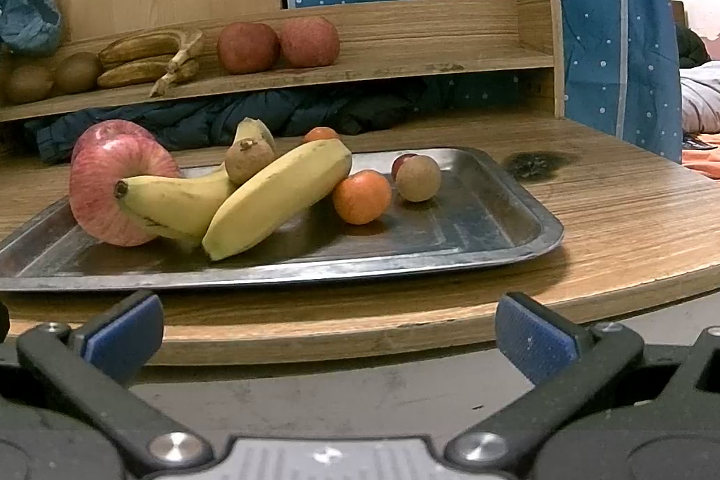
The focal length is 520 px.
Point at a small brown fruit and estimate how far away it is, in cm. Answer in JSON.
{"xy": [419, 176], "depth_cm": 30.3}
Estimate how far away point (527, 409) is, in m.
0.060
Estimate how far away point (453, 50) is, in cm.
61.0
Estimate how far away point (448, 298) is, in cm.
20.2
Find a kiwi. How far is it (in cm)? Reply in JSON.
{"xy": [76, 75], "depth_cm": 57.4}
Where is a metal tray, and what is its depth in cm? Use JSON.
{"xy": [481, 221], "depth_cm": 27.4}
